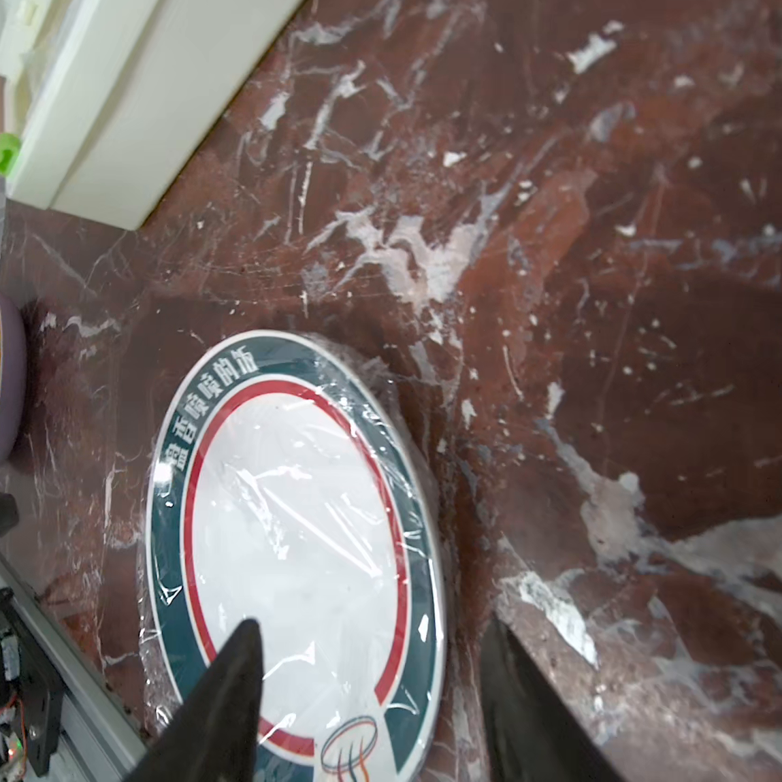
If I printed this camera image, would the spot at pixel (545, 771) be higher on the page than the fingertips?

No.

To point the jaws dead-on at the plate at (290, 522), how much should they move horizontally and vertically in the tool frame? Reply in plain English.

You'd move 3.6 cm to the left and 5.6 cm down.

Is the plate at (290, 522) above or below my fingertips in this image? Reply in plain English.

The plate at (290, 522) appears above the fingertips in the image.

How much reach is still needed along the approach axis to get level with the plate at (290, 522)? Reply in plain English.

About 9.1 cm, forward only.

